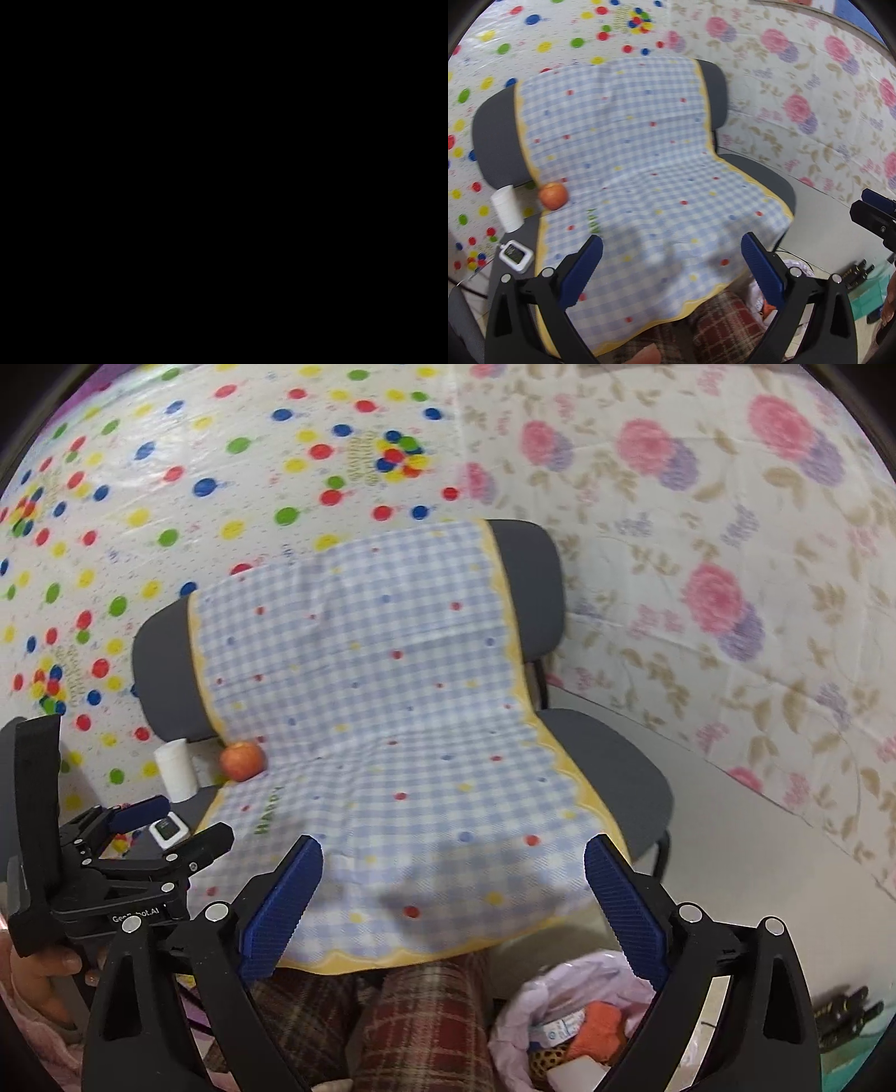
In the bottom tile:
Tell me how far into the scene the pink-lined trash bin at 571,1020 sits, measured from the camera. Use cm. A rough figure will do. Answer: 39 centimeters
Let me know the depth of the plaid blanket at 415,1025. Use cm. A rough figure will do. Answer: 28 centimeters
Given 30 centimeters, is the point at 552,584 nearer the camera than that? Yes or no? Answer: no
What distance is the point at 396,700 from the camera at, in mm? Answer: 593 millimeters
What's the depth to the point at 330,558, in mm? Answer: 502 millimeters
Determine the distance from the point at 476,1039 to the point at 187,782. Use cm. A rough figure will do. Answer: 62 centimeters
